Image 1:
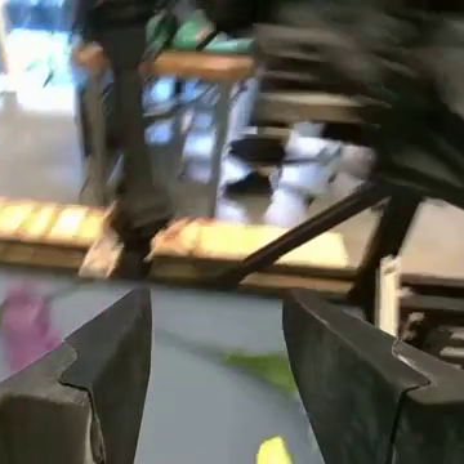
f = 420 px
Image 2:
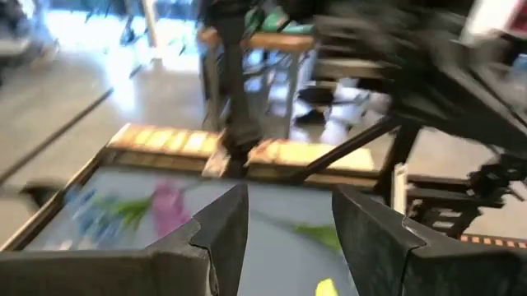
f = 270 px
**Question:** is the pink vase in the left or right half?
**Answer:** Left

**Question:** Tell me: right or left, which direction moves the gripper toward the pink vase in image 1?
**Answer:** Left

